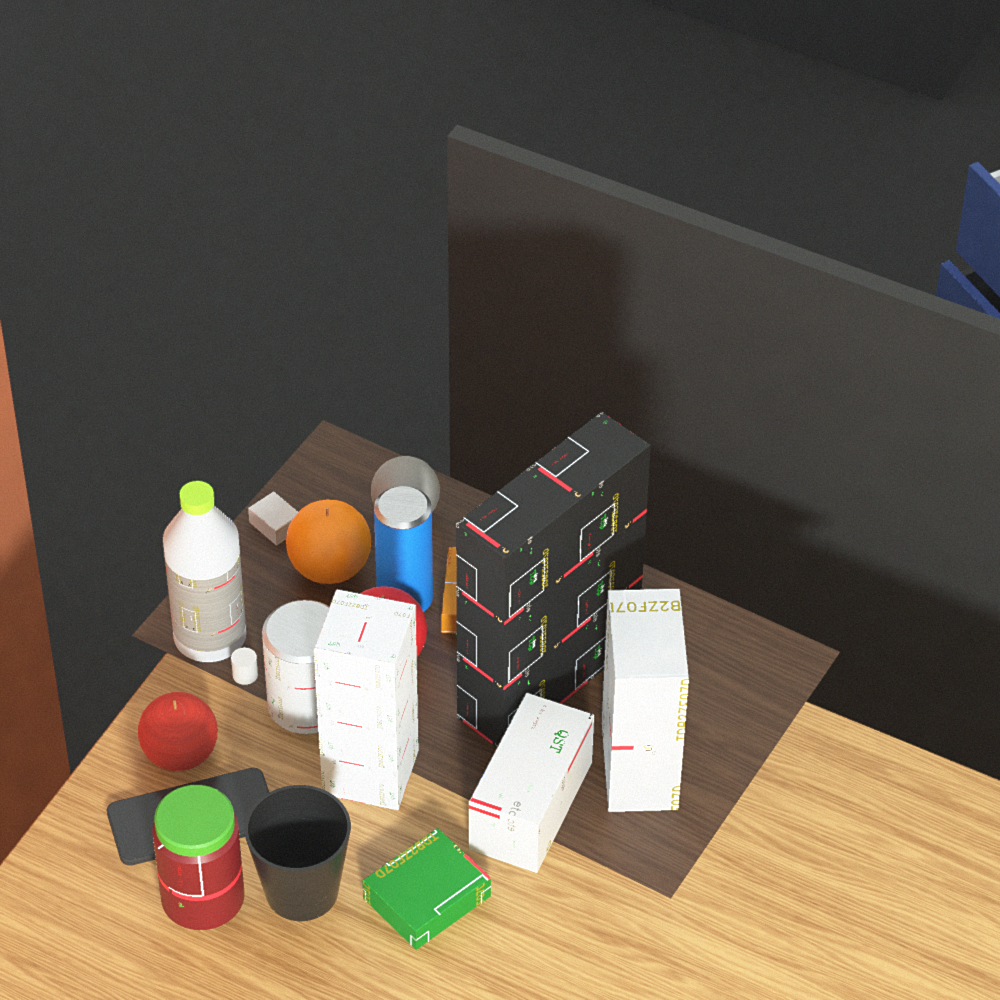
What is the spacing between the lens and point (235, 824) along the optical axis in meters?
2.688

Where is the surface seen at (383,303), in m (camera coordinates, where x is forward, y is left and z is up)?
(4.338, 0.160, 0.270)

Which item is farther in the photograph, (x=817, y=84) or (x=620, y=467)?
(x=817, y=84)

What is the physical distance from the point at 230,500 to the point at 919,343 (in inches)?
51.68

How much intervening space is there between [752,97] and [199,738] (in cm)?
208.5

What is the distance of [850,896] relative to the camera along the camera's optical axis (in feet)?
9.089

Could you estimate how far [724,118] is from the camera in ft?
15.099

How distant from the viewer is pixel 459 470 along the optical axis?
350.3cm

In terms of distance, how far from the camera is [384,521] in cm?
288.7

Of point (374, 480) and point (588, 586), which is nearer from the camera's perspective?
point (588, 586)

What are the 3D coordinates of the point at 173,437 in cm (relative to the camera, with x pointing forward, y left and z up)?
(416.5, 43.1, 8.2)

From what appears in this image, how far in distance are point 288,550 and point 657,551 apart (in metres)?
0.581

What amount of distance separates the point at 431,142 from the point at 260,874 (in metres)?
2.036

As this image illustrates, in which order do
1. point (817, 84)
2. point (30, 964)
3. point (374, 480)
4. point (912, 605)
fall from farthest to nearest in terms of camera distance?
point (817, 84), point (912, 605), point (374, 480), point (30, 964)

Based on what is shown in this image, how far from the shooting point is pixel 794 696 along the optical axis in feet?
9.582

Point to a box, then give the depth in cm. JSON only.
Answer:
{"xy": [367, 698], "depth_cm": 272.0}

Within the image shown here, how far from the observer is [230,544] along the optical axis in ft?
9.360

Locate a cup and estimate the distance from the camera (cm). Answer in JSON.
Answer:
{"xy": [299, 849], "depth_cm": 277.7}

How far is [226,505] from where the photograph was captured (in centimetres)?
408.4
